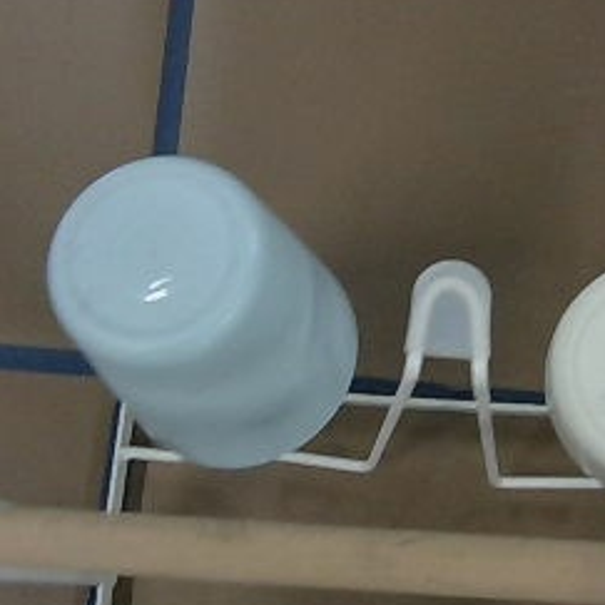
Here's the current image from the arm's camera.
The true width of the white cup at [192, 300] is 6.1 cm.
